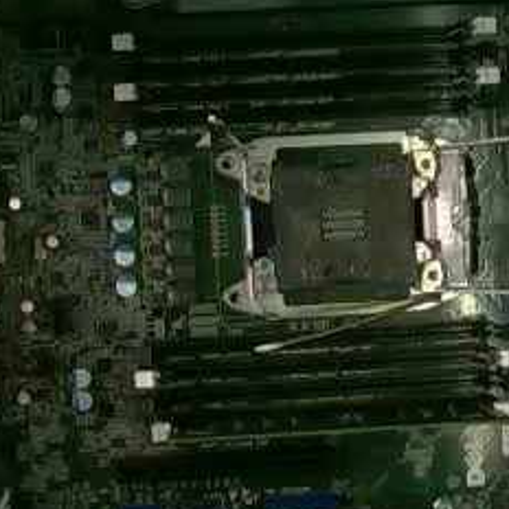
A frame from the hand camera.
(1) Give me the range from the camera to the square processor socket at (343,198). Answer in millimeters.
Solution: 362
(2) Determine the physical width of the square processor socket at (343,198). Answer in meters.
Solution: 0.060
